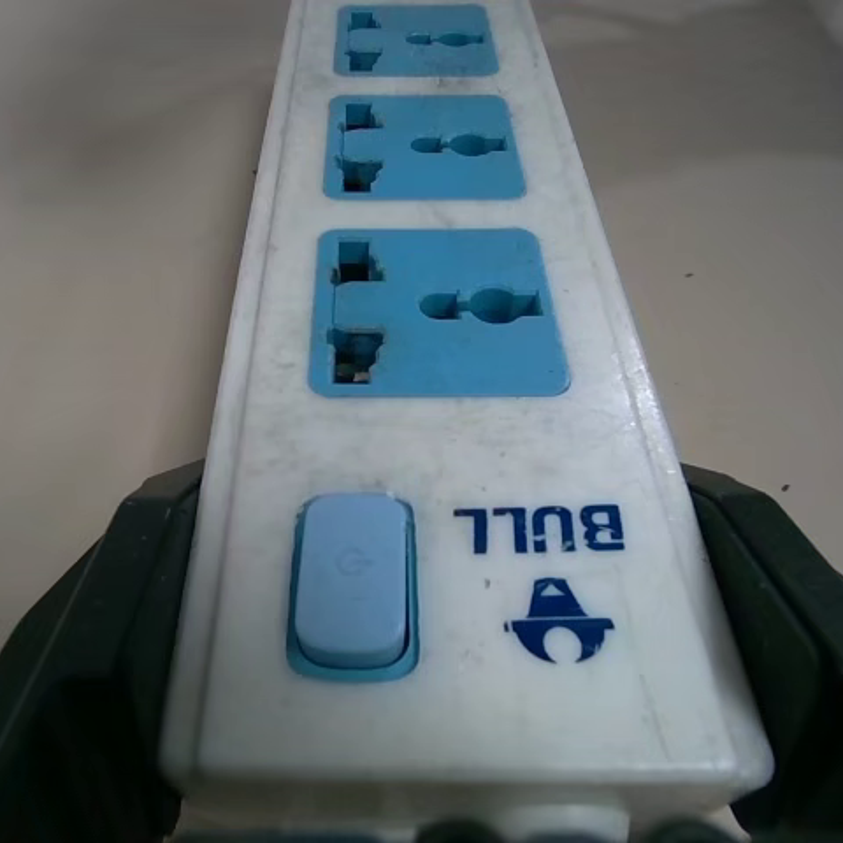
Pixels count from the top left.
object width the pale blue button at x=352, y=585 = 11 mm.
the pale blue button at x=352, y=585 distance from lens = 67 mm.
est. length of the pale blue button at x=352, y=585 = 17 mm.
